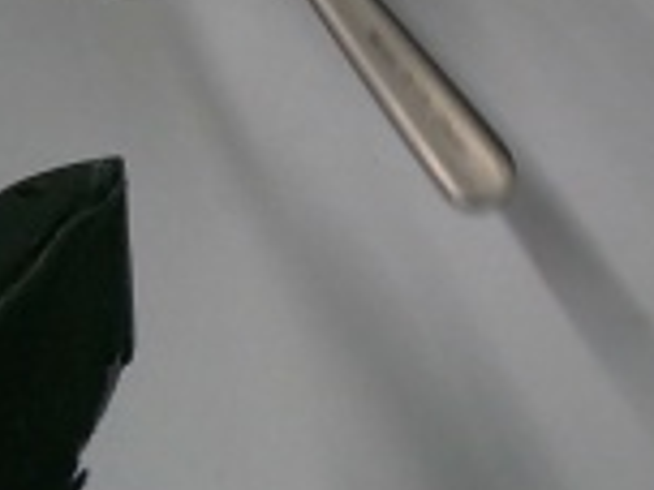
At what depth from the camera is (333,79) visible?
238 millimetres

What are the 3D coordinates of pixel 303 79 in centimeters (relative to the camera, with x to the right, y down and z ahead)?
(-0.6, -4.3, 24.1)

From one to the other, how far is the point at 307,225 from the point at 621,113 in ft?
0.254

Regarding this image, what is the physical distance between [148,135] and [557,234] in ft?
0.352

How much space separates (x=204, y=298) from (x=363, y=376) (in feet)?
0.137

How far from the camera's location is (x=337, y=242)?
0.697 feet

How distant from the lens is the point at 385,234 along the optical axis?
21.0cm

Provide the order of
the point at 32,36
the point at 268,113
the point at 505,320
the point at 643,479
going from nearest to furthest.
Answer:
the point at 643,479 → the point at 505,320 → the point at 268,113 → the point at 32,36

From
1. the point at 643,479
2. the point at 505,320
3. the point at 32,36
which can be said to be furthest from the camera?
the point at 32,36

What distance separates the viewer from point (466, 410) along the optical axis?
0.185 m

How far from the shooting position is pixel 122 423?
0.201 meters

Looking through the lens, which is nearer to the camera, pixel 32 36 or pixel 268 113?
pixel 268 113

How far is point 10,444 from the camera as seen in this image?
0.241 feet

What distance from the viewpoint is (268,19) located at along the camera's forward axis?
25.6 cm

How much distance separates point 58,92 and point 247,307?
0.094 meters

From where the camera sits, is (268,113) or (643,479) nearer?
(643,479)

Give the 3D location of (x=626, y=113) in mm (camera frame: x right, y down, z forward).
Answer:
(70, -31, 212)

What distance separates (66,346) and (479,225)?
0.449 feet

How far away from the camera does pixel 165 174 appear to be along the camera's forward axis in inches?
9.24

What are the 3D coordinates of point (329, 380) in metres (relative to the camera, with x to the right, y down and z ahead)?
(0.001, 0.027, 0.195)

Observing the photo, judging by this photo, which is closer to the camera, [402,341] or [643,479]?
[643,479]

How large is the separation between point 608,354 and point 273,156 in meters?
0.093

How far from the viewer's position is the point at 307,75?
0.792ft
